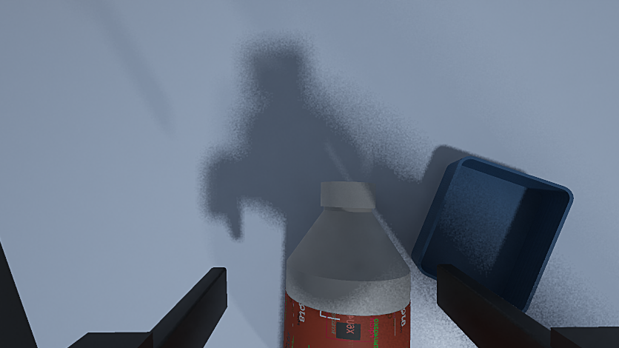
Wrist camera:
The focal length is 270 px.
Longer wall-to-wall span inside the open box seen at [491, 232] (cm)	6.6
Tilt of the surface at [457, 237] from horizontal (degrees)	0
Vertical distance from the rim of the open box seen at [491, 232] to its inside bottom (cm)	2.2
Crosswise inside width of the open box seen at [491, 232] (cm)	5.1
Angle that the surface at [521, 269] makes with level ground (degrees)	90
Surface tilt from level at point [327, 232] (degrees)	41
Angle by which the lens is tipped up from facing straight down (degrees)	14
